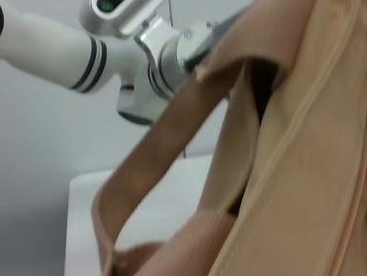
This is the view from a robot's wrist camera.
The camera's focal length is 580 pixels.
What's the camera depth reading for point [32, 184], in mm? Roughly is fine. 924 millimetres
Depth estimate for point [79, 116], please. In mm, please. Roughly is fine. 898 millimetres
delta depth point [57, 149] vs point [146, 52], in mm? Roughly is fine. 413 millimetres
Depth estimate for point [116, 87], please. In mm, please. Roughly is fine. 888 millimetres
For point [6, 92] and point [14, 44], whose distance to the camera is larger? point [6, 92]
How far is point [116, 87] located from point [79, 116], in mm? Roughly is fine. 74 millimetres
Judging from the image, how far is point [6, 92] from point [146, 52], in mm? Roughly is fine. 440 millimetres
